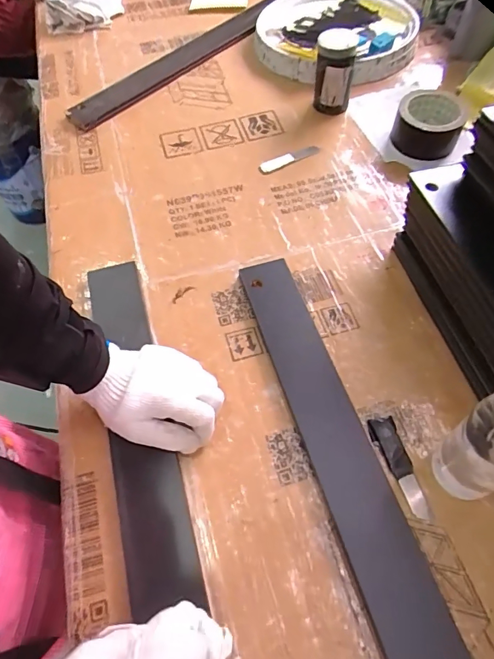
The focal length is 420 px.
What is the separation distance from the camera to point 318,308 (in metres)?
0.498

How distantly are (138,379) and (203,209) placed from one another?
0.289 metres

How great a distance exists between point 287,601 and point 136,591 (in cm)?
12.8

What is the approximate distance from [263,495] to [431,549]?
0.501ft

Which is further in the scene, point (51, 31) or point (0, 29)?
point (0, 29)

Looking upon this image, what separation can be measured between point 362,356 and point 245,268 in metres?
0.178

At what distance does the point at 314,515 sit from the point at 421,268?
0.995ft

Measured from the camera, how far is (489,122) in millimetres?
429

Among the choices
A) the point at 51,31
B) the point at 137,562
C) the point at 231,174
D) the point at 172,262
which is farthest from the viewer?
the point at 51,31

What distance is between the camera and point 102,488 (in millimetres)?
404

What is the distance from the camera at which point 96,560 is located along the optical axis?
0.369m

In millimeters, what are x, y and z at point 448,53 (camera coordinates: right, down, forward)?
(333, -456, 696)

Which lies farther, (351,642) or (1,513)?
(1,513)

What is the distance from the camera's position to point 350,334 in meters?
0.482

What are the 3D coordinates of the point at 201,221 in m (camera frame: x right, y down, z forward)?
(-0.062, -0.149, 0.578)

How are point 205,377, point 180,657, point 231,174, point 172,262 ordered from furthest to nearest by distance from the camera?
point 231,174, point 172,262, point 205,377, point 180,657

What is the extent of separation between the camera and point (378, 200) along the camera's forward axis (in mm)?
567

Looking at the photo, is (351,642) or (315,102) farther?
(315,102)

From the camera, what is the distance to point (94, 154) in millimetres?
652

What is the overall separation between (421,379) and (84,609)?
0.379m

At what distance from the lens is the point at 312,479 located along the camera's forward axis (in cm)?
40.3

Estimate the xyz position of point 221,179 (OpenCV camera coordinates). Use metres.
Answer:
(-0.038, -0.222, 0.620)

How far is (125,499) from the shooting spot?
39.3 centimetres
